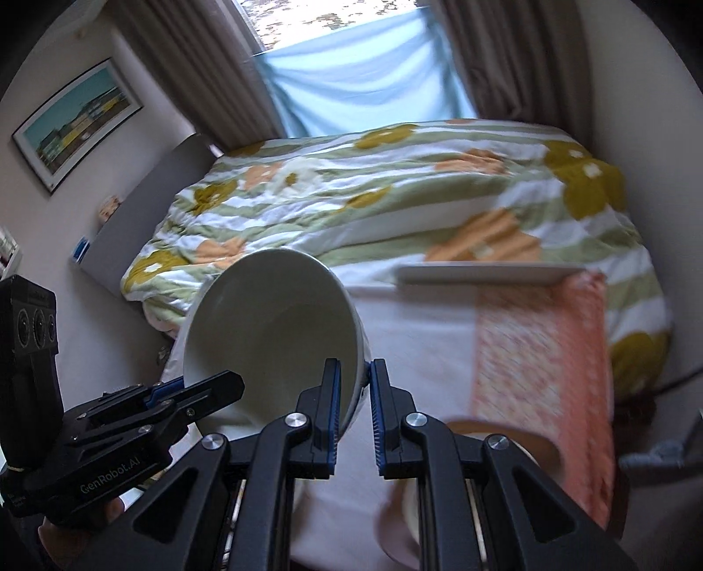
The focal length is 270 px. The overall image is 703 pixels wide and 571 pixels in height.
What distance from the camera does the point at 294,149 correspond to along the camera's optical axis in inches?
50.32

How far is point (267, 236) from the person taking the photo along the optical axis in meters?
0.91

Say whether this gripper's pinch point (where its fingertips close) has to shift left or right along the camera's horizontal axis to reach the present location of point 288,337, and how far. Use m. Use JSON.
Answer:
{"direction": "left", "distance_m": 0.042}

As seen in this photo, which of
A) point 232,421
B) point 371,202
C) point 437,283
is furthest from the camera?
point 371,202

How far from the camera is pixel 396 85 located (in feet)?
3.42

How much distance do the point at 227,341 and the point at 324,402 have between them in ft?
0.32

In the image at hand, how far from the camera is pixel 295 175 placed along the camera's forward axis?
1.02m

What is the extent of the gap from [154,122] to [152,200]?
54.9 cm

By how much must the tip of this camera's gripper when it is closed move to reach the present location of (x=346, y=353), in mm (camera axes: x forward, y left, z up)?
(22, 4, 7)

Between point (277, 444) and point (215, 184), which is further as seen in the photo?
point (215, 184)

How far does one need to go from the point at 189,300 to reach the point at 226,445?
864 mm

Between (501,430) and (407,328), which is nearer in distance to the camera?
(501,430)

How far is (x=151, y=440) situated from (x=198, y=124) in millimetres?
1856

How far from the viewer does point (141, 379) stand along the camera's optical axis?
1085 mm

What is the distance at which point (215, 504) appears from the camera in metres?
0.05

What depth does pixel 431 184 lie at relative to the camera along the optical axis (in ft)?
1.98

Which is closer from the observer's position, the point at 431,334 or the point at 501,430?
the point at 501,430

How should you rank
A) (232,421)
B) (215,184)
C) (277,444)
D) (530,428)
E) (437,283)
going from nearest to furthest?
1. (277,444)
2. (232,421)
3. (530,428)
4. (437,283)
5. (215,184)

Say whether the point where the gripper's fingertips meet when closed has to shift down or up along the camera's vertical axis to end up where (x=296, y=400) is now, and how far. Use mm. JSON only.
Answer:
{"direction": "down", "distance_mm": 26}

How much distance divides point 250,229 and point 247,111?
84.5 centimetres

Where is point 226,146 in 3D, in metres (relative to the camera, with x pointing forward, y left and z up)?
(1.403, 0.810, 0.996)

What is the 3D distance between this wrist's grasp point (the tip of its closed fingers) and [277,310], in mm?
67

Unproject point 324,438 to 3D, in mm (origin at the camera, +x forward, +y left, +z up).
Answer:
(73, 8, -41)

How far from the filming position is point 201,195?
115.5 cm

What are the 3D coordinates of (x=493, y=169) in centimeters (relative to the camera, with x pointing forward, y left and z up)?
(68.2, -43.6, 40.5)

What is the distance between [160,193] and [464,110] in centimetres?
167.3

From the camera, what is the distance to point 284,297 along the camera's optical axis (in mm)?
159
